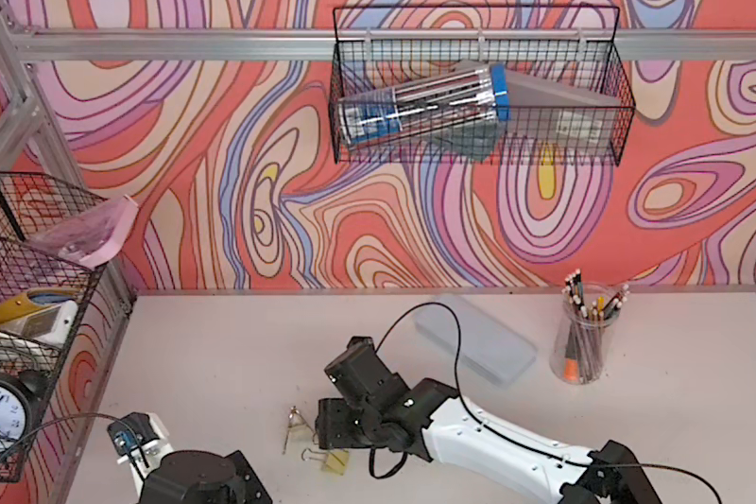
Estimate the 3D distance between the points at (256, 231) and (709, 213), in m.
0.758
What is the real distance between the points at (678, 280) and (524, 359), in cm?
37.3
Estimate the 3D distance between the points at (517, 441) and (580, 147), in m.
0.386
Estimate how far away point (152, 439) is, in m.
0.607
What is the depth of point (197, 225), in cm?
115.7
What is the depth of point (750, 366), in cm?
113.1
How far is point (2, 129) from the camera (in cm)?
89.2
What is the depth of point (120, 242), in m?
0.789
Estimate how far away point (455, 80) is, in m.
0.817
